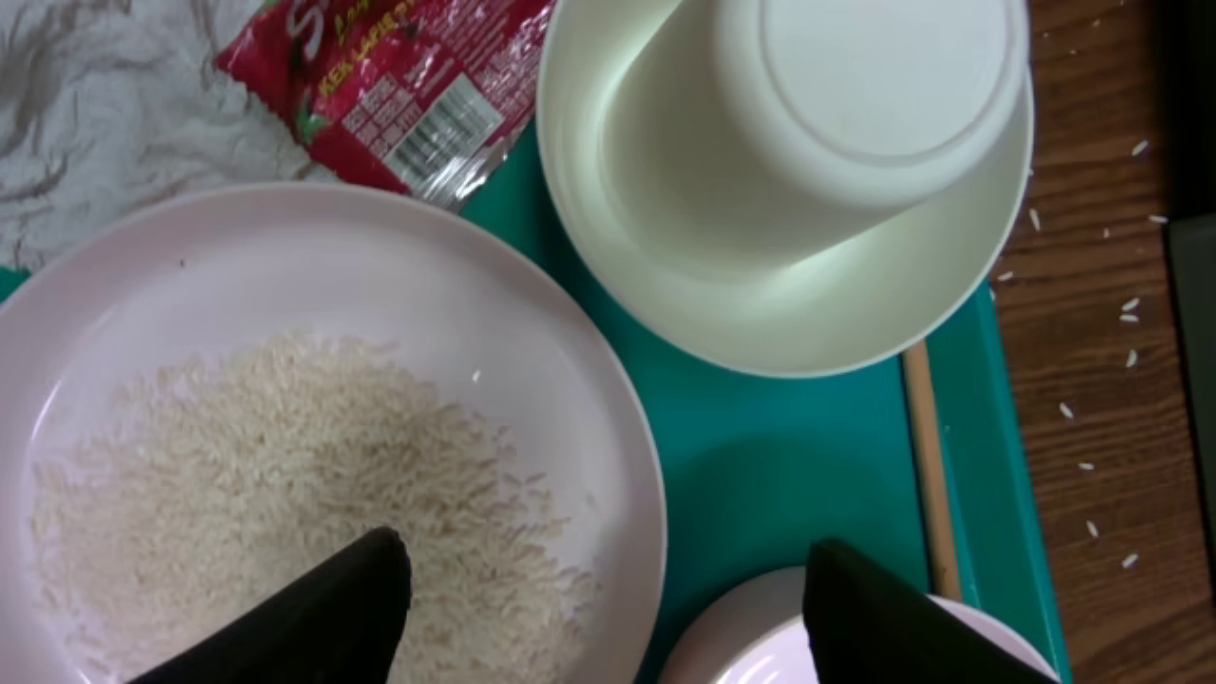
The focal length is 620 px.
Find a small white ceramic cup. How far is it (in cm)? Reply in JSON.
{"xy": [808, 111], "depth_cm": 10.2}
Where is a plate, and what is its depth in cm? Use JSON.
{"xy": [238, 265], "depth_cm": 16.9}
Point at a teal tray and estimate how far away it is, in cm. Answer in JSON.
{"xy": [787, 458], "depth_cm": 19.6}
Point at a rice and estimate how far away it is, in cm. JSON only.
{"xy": [285, 447], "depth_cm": 16.9}
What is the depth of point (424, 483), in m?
0.17
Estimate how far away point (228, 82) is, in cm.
14.7
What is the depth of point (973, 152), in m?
0.10
